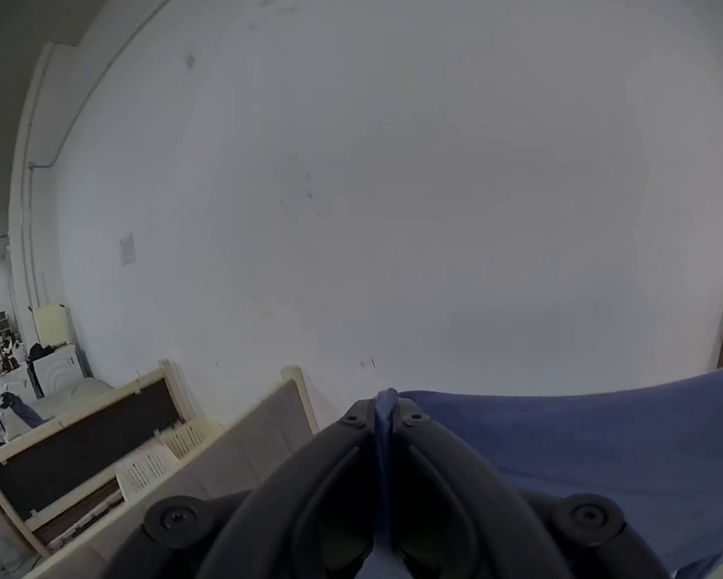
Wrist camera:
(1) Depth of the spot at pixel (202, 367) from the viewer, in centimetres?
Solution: 120.2 cm.
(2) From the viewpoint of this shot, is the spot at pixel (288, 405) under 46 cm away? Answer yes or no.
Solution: No.
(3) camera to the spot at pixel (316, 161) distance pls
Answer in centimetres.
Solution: 80.1 cm.
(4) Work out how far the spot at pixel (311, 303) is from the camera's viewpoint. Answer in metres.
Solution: 0.903 m.
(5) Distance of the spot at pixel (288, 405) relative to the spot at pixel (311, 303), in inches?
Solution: 13.7 in.
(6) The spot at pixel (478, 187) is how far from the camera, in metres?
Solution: 0.659 m.
